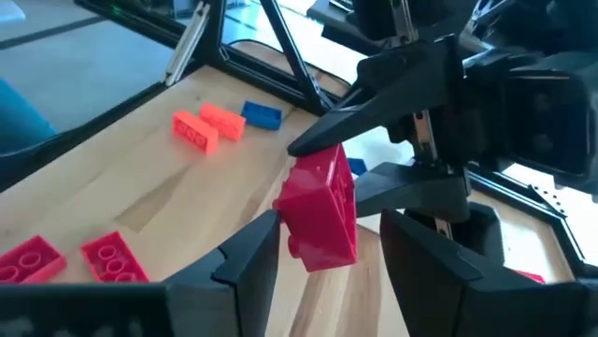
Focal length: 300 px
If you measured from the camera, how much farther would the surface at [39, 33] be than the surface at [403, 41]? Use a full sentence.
The front-to-back separation from the surface at [403, 41] back to the surface at [39, 33] is 164.5 cm.
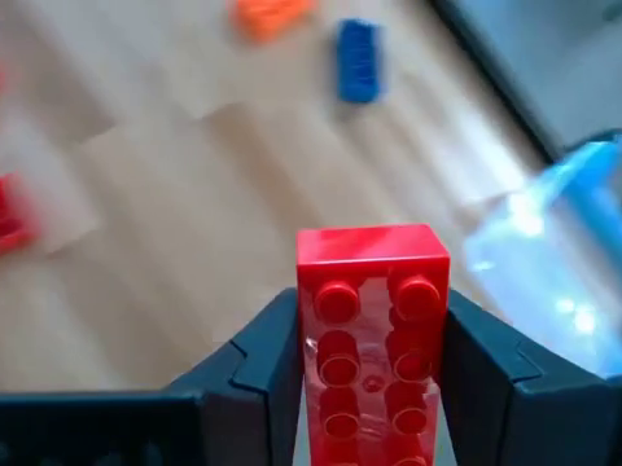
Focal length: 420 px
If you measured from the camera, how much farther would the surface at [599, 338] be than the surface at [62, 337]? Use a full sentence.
The front-to-back separation from the surface at [62, 337] back to the surface at [599, 338] is 16.6 cm.
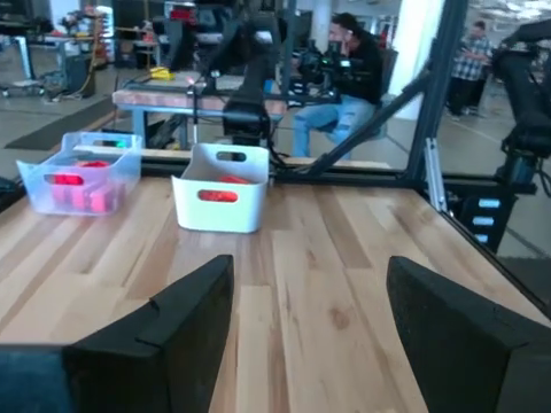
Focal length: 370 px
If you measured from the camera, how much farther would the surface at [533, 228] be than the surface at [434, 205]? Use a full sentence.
The front-to-back separation from the surface at [434, 205] back to the surface at [533, 228] is 182.5 cm.
